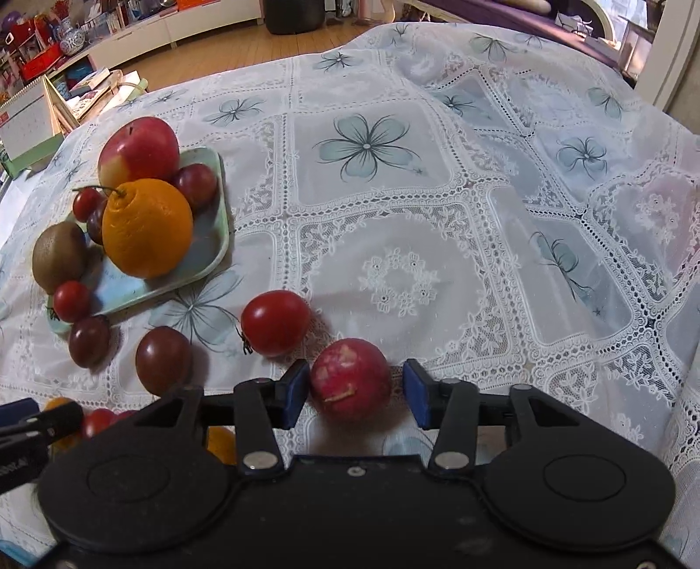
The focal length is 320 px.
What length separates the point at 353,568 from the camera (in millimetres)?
33

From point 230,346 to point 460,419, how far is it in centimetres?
14.3

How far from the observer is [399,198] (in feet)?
0.717

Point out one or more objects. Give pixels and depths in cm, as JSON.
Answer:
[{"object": "small red scuffed fruit", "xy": [351, 379], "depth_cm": 13.1}, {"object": "red tomato", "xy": [274, 323], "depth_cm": 15.8}]

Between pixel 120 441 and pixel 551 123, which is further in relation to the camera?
pixel 551 123

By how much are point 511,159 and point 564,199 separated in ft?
0.214

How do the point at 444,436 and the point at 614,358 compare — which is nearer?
the point at 444,436

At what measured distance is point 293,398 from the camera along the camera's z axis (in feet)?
0.346

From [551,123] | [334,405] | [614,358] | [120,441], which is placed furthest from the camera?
[551,123]

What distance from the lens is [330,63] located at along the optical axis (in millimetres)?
385

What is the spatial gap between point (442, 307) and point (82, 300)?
0.255 meters

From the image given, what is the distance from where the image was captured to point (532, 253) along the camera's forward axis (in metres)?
0.181

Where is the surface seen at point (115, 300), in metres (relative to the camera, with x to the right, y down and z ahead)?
(-0.184, 0.010, 0.198)

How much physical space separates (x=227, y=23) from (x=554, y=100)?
2.525 meters

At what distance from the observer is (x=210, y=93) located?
35.8 centimetres

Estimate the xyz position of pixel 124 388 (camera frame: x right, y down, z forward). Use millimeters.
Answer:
(-152, 66, 165)

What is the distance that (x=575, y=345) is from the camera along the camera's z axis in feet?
0.488

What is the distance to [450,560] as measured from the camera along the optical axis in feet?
0.109
